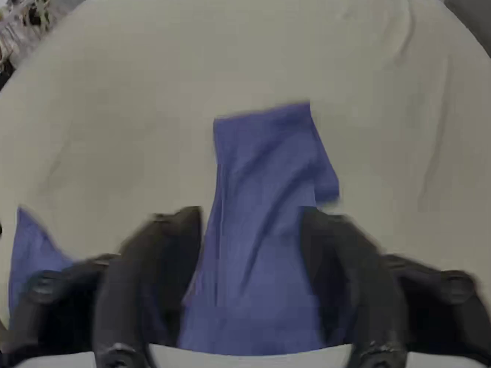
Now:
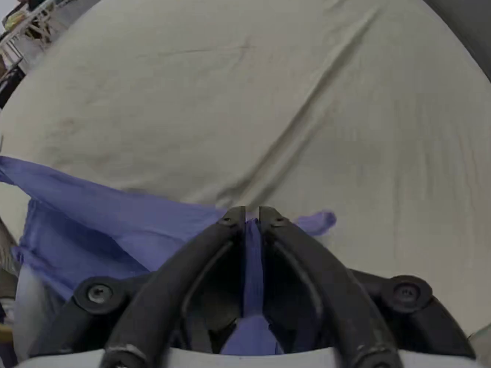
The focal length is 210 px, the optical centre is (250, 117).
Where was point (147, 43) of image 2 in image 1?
[118, 91]
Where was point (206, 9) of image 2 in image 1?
[211, 35]
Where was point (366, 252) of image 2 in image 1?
out of view
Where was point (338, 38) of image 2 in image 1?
[418, 131]
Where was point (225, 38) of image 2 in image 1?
[240, 111]
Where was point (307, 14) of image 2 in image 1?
[370, 69]
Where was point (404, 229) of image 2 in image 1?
out of view
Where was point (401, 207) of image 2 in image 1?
out of view
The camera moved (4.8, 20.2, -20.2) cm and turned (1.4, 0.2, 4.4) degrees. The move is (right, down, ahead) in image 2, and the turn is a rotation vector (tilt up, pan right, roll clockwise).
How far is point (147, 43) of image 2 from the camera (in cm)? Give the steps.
In image 1: (118, 91)
Lens distortion: too large to triangulate
Depth ≈ 56.3 cm
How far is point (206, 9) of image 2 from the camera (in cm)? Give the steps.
In image 1: (211, 35)
Lens distortion: too large to triangulate
Depth ≈ 64.5 cm
